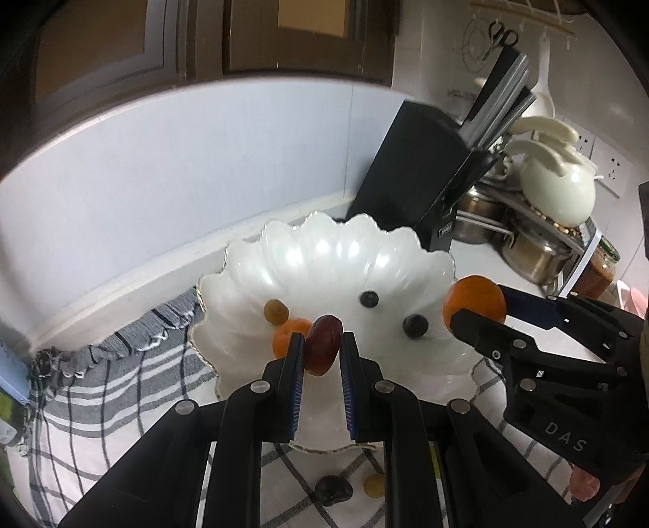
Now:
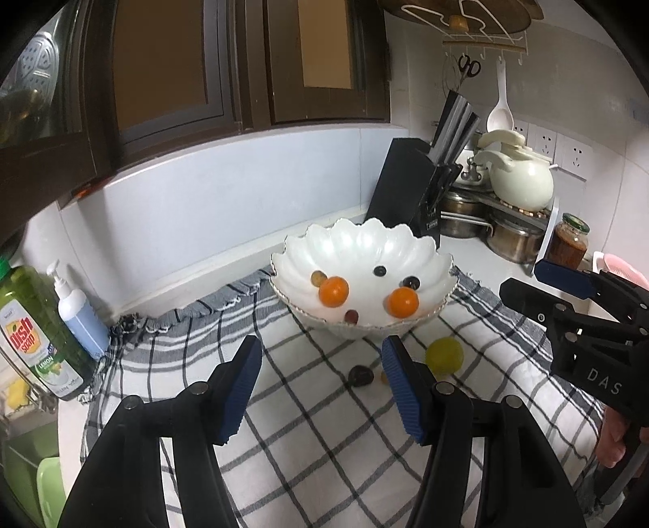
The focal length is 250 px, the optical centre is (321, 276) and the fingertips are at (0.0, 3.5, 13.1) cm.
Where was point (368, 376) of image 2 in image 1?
[344, 491]
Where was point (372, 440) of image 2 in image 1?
out of view
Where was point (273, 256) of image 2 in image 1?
[202, 281]
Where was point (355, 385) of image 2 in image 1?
[328, 504]
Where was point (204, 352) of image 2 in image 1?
[122, 418]
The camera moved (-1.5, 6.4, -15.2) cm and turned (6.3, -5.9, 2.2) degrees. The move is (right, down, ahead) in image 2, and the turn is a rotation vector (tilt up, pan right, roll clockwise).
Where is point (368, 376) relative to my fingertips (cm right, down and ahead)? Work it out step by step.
In image 1: (344, 491)
Lens distortion: too large to triangulate
Estimated depth ≈ 26.6 cm
Right of the camera ≈ 5.3 cm
Down from the camera ≈ 11.5 cm
Offset = (right, down, depth) - fingertips = (5.3, 11.5, 26.6) - (0.0, 3.5, 13.1) = (5.3, 8.0, 13.5) cm
Between the fingers? no
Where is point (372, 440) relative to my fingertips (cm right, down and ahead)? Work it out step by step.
In image 1: out of view, so can't triangulate
Estimated depth ≈ 21.6 cm
Right of the camera ≈ 5.3 cm
Down from the camera ≈ 17.1 cm
Offset = (right, down, depth) - fingertips = (5.3, 17.1, 21.6) - (0.0, 3.5, 13.1) = (5.3, 13.6, 8.5) cm
Between the fingers? no
